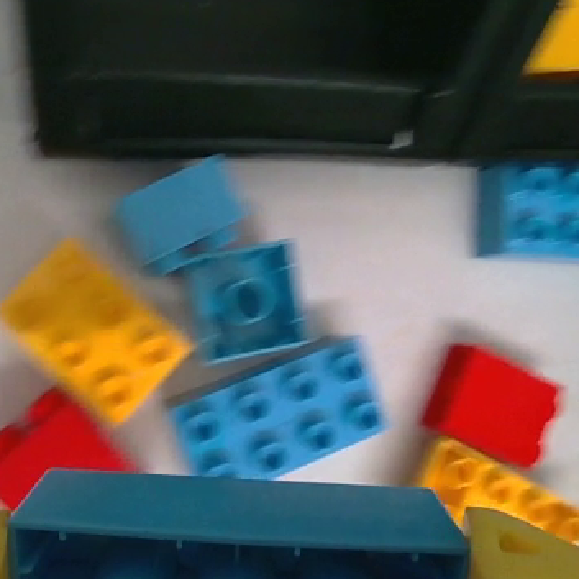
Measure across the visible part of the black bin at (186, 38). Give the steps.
Actual size ≈ 12.4 cm
Edge pixels: (28, 40), (512, 40)
Size in the image = 512 - 28 = 484 px
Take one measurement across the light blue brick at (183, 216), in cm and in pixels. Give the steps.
Actual size ≈ 3.2 cm
Edge pixels: (128, 242), (234, 193)
Size in the image = √((234 - 128)² + (242 - 193)²) = 117 px
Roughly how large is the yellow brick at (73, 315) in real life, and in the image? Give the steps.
Actual size ≈ 4.7 cm
Edge pixels: (29, 276), (153, 387)
Size in the image = √((153 - 29)² + (387 - 276)²) = 166 px
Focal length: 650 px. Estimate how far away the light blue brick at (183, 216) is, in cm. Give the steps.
Depth = focal length · actual size / size in the image = 650 · 3.2 / 117 = 17.8 cm
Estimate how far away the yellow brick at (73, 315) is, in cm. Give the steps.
Depth = focal length · actual size / size in the image = 650 · 4.7 / 166 = 18.4 cm
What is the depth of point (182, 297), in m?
0.205
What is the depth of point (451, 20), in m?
0.180
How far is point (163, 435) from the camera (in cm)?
20.6
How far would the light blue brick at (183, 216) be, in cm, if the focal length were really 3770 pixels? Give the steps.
Depth = focal length · actual size / size in the image = 3770 · 3.2 / 117 = 103.1 cm
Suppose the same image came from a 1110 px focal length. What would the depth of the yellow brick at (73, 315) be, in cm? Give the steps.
Depth = focal length · actual size / size in the image = 1110 · 4.7 / 166 = 31.4 cm
